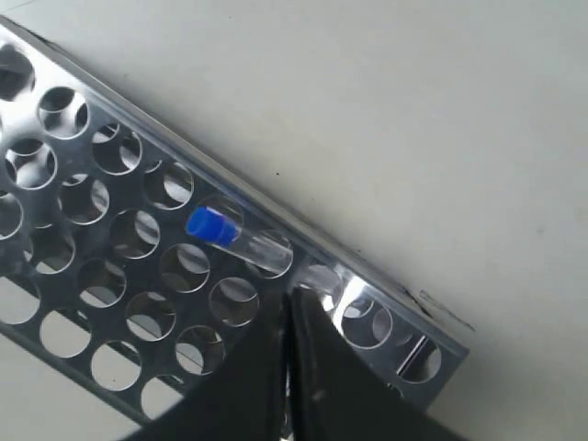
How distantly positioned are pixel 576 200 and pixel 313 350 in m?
0.260

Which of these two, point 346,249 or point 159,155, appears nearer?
point 159,155

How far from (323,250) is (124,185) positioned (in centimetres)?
9.0

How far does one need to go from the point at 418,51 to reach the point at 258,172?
120 millimetres

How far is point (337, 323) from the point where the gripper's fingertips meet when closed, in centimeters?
8.2

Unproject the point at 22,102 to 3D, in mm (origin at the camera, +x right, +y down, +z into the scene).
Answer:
(-113, -42, 190)

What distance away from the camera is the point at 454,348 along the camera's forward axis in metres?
0.198

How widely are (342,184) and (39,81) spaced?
6.58 inches

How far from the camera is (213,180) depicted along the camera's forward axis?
19.3 cm

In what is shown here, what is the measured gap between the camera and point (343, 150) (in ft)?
0.912

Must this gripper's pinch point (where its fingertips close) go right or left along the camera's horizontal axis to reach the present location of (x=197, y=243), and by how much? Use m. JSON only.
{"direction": "left", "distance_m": 0.040}

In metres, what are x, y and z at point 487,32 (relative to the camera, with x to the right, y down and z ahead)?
(0.116, -0.101, 0.272)

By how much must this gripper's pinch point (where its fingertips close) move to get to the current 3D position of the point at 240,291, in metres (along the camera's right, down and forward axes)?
(-0.023, 0.008, 0.080)

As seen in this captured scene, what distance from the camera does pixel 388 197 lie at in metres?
0.280

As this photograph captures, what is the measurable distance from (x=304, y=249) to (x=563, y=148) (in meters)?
0.187

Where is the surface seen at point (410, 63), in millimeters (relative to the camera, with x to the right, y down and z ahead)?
(71, -83, 274)

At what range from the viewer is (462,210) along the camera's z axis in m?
0.281

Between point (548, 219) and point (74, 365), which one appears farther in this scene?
point (548, 219)

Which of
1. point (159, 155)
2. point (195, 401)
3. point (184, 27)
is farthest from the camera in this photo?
point (184, 27)

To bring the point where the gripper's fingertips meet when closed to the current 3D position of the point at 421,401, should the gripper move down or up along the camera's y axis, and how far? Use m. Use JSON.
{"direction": "down", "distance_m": 0.054}

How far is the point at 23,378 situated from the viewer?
0.288 meters

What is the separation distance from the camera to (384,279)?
0.897 ft

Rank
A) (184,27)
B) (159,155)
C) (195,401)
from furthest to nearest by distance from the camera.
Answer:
(184,27) → (159,155) → (195,401)

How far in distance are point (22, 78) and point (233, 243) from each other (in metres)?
0.112

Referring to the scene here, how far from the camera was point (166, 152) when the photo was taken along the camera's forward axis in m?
0.192

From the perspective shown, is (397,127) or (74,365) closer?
(74,365)

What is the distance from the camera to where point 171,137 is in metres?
0.196
